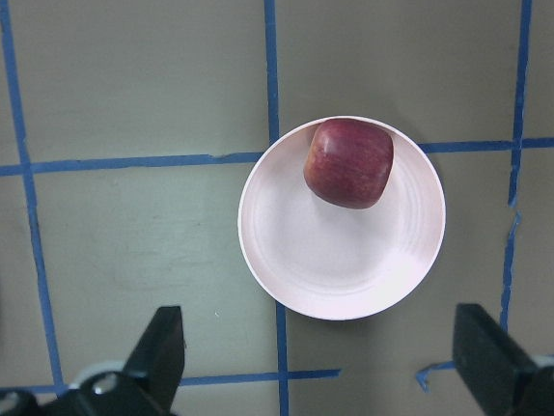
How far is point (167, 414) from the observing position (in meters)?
0.083

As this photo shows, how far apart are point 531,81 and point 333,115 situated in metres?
0.194

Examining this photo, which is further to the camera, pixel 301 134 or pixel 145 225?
pixel 145 225

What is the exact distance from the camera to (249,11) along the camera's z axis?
413mm

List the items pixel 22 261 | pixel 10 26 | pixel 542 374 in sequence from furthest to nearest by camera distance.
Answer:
pixel 22 261 → pixel 10 26 → pixel 542 374

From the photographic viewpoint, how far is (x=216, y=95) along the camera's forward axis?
1.405 feet

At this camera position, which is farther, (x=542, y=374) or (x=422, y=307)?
(x=422, y=307)

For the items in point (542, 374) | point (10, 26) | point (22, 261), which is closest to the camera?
point (542, 374)

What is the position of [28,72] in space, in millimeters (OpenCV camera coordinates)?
(-230, -125, 421)

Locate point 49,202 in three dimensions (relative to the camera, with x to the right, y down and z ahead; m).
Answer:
(-0.223, -0.006, 0.446)

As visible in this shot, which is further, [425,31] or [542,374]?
[425,31]

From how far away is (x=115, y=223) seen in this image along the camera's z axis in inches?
17.80

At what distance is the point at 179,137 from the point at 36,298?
224mm

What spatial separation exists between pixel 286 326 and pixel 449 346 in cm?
18.0

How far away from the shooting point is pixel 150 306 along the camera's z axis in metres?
0.471

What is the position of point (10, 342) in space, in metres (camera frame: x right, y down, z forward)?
(-0.279, 0.140, 0.476)

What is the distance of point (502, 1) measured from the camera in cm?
41.5

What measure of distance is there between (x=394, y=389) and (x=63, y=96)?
45.6cm

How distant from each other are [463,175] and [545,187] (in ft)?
0.286

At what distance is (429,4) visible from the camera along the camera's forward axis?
0.415 m

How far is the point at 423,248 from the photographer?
1.458 feet

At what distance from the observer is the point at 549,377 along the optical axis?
0.100 meters

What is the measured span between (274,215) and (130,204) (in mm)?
142
